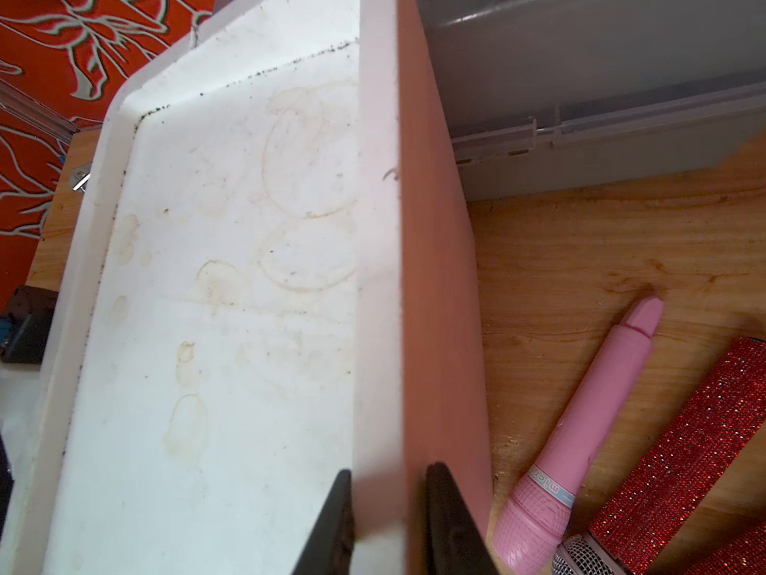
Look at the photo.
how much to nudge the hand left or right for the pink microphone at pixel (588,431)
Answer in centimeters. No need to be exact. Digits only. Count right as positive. 15
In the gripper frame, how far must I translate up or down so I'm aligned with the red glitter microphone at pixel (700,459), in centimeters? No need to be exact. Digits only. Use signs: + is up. -12
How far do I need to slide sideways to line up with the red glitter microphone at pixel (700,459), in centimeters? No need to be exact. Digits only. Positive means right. 22
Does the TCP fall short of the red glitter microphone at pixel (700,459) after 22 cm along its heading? no
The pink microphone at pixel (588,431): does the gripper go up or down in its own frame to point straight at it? down
